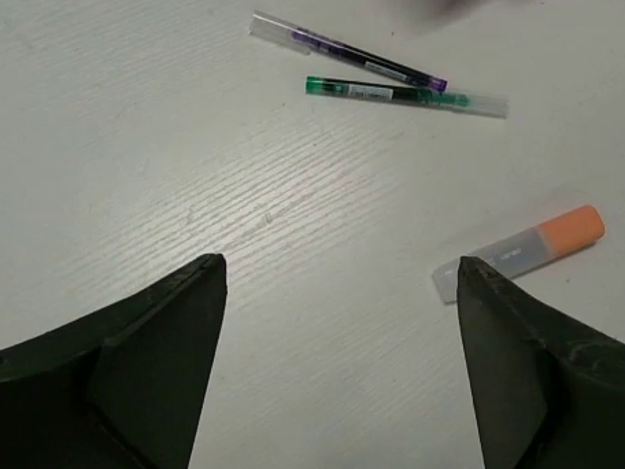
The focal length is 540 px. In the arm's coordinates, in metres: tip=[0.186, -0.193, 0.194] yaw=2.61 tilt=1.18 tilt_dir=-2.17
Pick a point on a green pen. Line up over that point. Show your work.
Green pen: at (458, 102)
Spot straight below the gripper: (299, 322)
Error right in the image ≈ 0.103 m
Error up in the image ≈ 0.150 m
Image right, in the arm's axes = (cos(yaw), sin(yaw)) = (cos(2.61), sin(2.61)) = (-0.862, 0.507)
Image up, in the arm's axes = (-sin(yaw), cos(yaw)) = (-0.507, -0.862)
Move = error right · image right + error up · image up = 0.103 · (-0.862, 0.507) + 0.150 · (-0.507, -0.862) = (-0.165, -0.077) m
New position = tip + move = (0.186, -0.193) + (-0.165, -0.077) = (0.021, -0.270) m
Length of the move = √((-0.165)² + (-0.077)²) = 0.182 m
Lined up before moving (within 0.02 m)? 0.182 ≥ 0.02, so no
